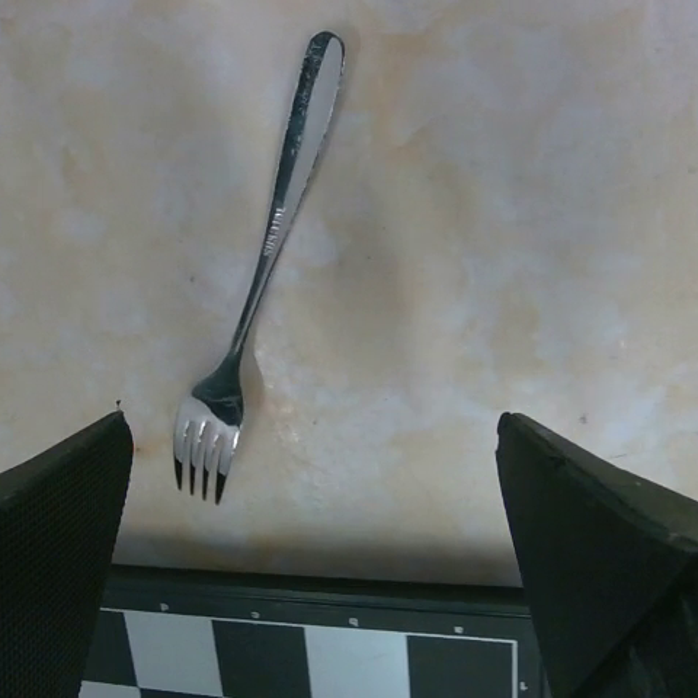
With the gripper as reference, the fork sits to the left.
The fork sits 22cm from the camera.
